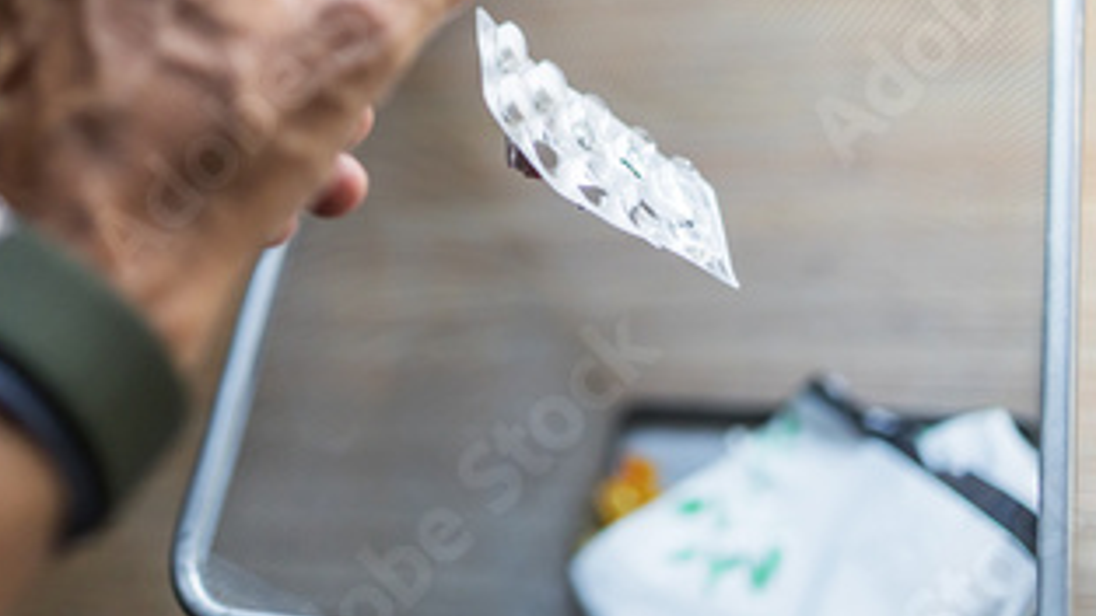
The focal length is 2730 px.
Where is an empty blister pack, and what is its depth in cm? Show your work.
Location: (597, 155)
Edges: (477, 36), (737, 285)
Size in pixels = sqrt((737 - 477)**2 + (285 - 36)**2) = 360 px
True size ~ 9.7 cm
Distance = focal length * true size / size in pixels = 2730 * 9.7 / 360 = 73.6 cm
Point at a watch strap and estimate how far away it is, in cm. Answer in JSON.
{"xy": [68, 351], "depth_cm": 56.5}
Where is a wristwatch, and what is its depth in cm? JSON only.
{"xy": [19, 344], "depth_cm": 56.3}
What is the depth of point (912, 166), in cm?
103.1
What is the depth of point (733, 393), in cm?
100.9
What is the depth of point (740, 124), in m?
1.065
